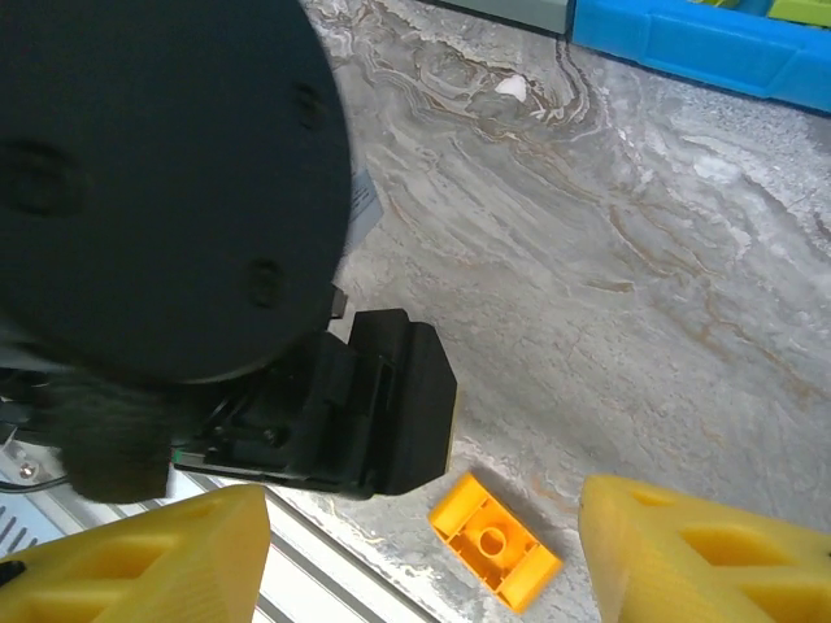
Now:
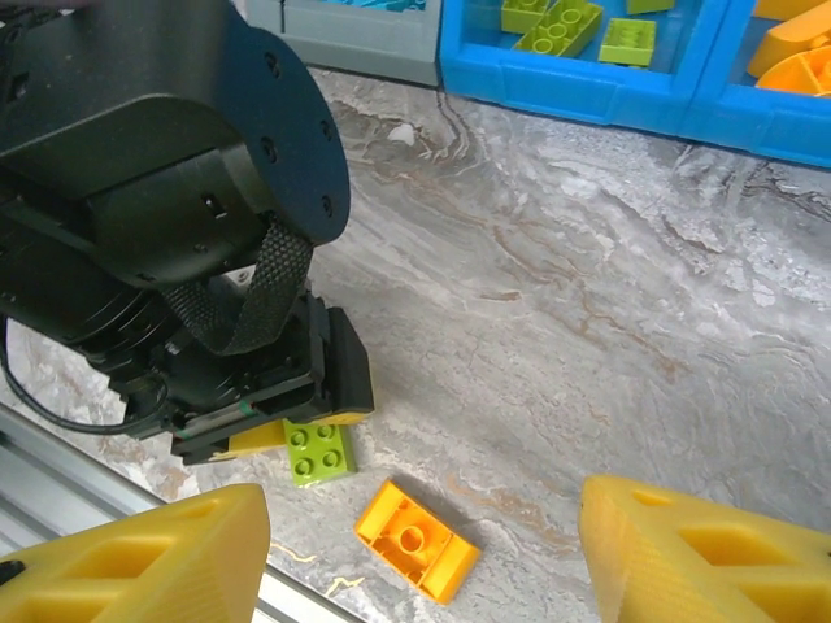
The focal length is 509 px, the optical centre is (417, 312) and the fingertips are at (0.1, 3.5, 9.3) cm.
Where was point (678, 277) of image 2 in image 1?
[826, 287]
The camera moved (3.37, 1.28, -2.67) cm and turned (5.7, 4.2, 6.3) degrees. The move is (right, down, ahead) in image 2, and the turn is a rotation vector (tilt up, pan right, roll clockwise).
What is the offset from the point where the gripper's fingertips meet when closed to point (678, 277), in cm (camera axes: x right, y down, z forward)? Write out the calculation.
Match in image 1: (826, 287)
Lens distortion: small
Corrected for the turn = (826, 287) rotated by (-5.7, -4.2, -6.3) degrees = (764, 297)
Shift in x = 764 − 678 = 86 px
Pixels from centre = 764 − 417 = 347 px
Depth = (focal length × move right − pixels from centre × move ahead) ÷ shift = (509 × 3.37 − 347 × (-2.67)) ÷ 86 = (1715.33 − (-926.49)) ÷ 86 = 2641.82 ÷ 86 = 30.7 cm
Right of the camera = (x − centre x) × depth ÷ focal length = (678 − 417) × 30.7 ÷ 509 = 15.7 cm
Down from the camera = (y − centre y) × depth ÷ focal length = (277 − 312) × 30.7 ÷ 509 = -2.1 cm
From the fingertips = (right, down, depth) − fingertips = (15.7, -2.1, 30.7) − (0.1, 3.5, 9.3) = (15.6, -5.6, 21.4) cm
Is that point where the fingertips would close? no
